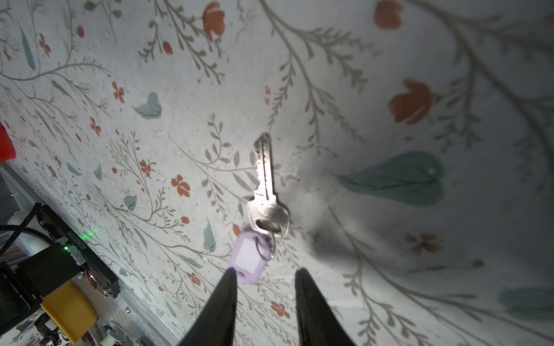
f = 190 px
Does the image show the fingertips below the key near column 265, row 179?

yes

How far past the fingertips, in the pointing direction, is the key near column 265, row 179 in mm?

22 millimetres

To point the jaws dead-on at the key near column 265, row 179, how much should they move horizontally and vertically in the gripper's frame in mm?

right by 1 millimetre, up by 40 millimetres

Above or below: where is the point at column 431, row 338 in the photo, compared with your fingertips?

below

